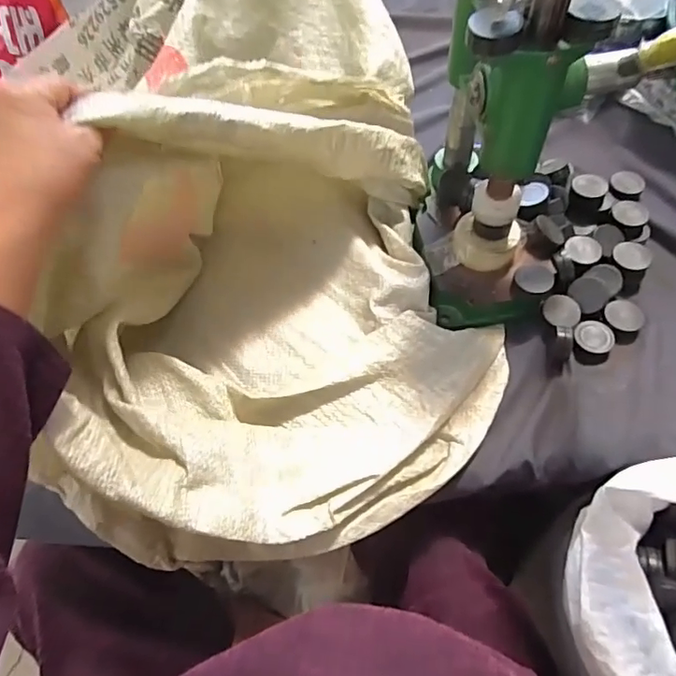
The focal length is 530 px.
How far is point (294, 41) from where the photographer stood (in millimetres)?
563

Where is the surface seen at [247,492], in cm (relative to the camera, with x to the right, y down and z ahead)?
(-6.5, 11.0, 37.5)

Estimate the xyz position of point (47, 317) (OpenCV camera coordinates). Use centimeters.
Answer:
(-21.2, -1.5, 38.1)

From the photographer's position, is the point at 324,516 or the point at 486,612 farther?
the point at 486,612

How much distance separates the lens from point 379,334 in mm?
456

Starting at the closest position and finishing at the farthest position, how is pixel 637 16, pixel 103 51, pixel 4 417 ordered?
1. pixel 4 417
2. pixel 637 16
3. pixel 103 51

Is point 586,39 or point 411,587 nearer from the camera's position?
point 586,39

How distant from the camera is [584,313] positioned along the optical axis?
0.47m

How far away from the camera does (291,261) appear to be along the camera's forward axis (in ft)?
1.90

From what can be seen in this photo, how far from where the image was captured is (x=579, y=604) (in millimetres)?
362

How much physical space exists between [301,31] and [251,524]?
49.7 centimetres

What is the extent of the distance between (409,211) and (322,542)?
0.33 metres

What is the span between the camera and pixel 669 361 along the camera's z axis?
0.45m

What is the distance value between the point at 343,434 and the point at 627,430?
22.6cm

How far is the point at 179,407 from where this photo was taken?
0.43m

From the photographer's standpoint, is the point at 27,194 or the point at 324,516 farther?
the point at 324,516

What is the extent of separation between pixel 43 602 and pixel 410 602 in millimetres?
316

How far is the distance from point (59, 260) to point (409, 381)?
0.29 meters

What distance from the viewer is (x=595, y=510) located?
38.8 centimetres

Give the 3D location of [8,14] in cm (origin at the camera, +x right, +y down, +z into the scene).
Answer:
(-45.6, -44.7, 72.4)

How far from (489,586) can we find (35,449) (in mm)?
372

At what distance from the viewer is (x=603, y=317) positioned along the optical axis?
1.552 ft

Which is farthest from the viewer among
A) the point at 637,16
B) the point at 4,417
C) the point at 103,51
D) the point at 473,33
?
the point at 103,51
